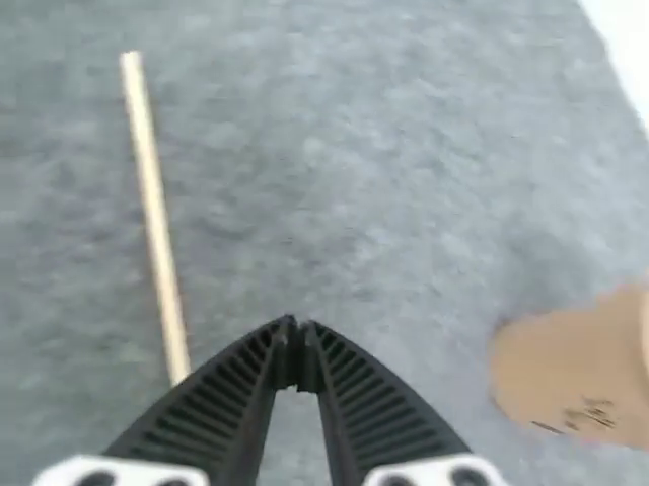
(1) Which is at a greater distance from the camera, the surface at (132, 236) or the surface at (401, 15)?
Solution: the surface at (401, 15)
(2) Does the gap between the lens and the surface at (430, 56) exceed 14 cm? Yes or no?
Solution: yes
(3) The surface at (288, 56) is how far from the surface at (401, 15)?
Solution: 8.6 cm
(4) How far is the surface at (363, 229) to the surface at (132, 236)?
Solution: 10.1 cm
(5) So is the surface at (363, 229) further from the camera than 11 cm, would you say? Yes or no?
Solution: yes
(6) So how far is the surface at (212, 133) from the surface at (452, 377)?
Solution: 15.7 cm
